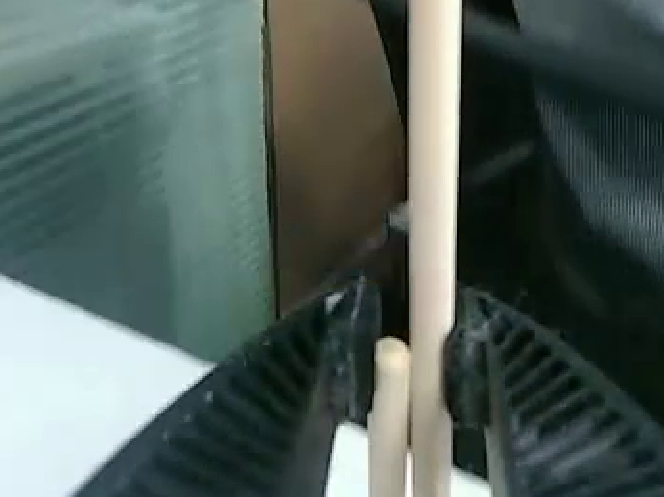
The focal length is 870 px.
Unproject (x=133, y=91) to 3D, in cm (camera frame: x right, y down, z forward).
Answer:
(-21.3, -17.0, 95.7)

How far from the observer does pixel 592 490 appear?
9.0 centimetres

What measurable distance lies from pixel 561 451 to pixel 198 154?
999mm

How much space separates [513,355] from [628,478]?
0.025 meters

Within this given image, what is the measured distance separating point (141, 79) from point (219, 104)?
0.130 meters

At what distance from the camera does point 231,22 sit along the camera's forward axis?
1044 mm

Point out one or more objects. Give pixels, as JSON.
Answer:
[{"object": "chopstick", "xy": [438, 4]}]

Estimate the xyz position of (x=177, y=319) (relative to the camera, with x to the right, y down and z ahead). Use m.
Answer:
(-0.191, 0.087, 1.133)

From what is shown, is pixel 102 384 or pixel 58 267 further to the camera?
pixel 58 267

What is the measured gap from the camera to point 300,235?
3.528 ft

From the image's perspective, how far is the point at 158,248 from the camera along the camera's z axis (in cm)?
106.3

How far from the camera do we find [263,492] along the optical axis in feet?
0.304

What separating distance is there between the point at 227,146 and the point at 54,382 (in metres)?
0.593

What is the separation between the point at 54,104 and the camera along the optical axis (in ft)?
2.894

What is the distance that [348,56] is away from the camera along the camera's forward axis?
1.019 metres

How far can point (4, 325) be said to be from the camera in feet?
1.947
